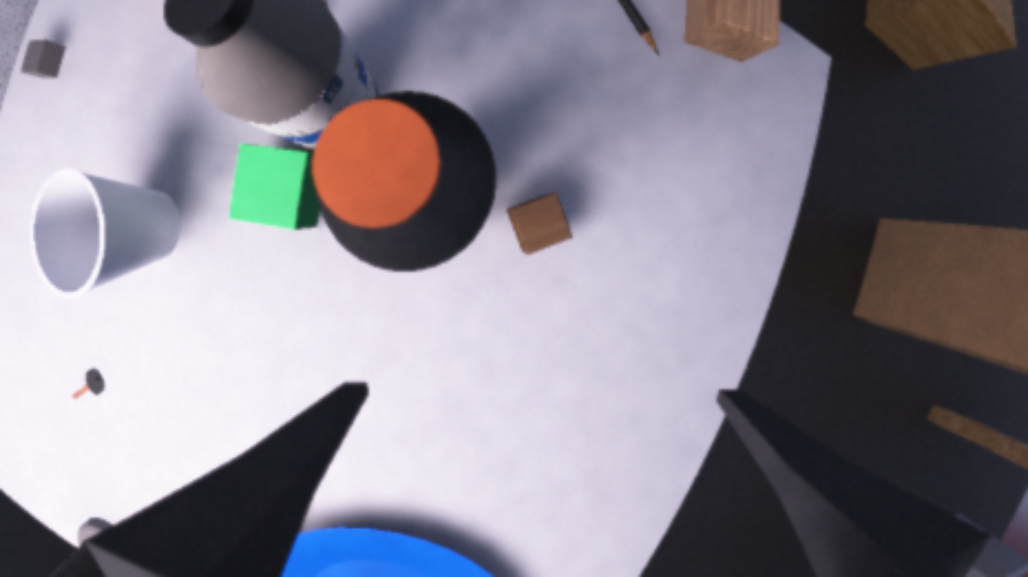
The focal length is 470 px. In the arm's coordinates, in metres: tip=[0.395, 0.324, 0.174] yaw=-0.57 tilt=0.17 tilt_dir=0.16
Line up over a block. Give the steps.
Block: at (275, 189)
Where the gripper would land: (497, 292)
Gap right in the picture ≈ -0.135 m
Gap up in the picture ≈ 0.066 m
Picture right, in the arm's axes = (cos(yaw), sin(yaw)) = (cos(-0.57), sin(-0.57)) = (0.842, -0.540)
Picture up, in the arm's axes = (-sin(yaw), cos(yaw)) = (0.540, 0.842)
Move = gap right × picture right + gap up × picture up = -0.135 × (0.842, -0.540) + 0.066 × (0.540, 0.842) = (-0.078, 0.128) m
Target = tip + move = (0.395, 0.324) + (-0.078, 0.128) = (0.317, 0.452) m
Distance to move = √((-0.078)² + 0.128²) = 0.150 m
Lined up before the move (within 0.02 m)? 0.150 ≥ 0.02, so no
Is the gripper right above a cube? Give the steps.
Cube: at (540, 224)
Where the gripper would land: (497, 292)
Gap right in the picture ≈ 0.022 m
Gap up in the picture ≈ 0.046 m
Picture right, in the arm's axes = (cos(yaw), sin(yaw)) = (cos(-0.57), sin(-0.57)) = (0.842, -0.540)
Picture up, in the arm's axes = (-sin(yaw), cos(yaw)) = (0.540, 0.842)
Move = gap right × picture right + gap up × picture up = 0.022 × (0.842, -0.540) + 0.046 × (0.540, 0.842) = (0.043, 0.027) m
Target = tip + move = (0.395, 0.324) + (0.043, 0.027) = (0.438, 0.351) m
Distance to move = √(0.043² + 0.027²) = 0.051 m
Lined up (within 0.02 m)? 0.051 ≥ 0.02, so no
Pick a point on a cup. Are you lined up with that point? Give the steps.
Cup: at (76, 231)
Where the gripper would land: (497, 292)
Gap right in the picture ≈ -0.289 m
Gap up in the picture ≈ 0.044 m
Picture right, in the arm's axes = (cos(yaw), sin(yaw)) = (cos(-0.57), sin(-0.57)) = (0.842, -0.540)
Picture up, in the arm's axes = (-sin(yaw), cos(yaw)) = (0.540, 0.842)
Move = gap right × picture right + gap up × picture up = -0.289 × (0.842, -0.540) + 0.044 × (0.540, 0.842) = (-0.220, 0.193) m
Target = tip + move = (0.395, 0.324) + (-0.220, 0.193) = (0.175, 0.517) m
Distance to move = √((-0.220)² + 0.193²) = 0.293 m
Lined up (within 0.02 m)? 0.293 ≥ 0.02, so no
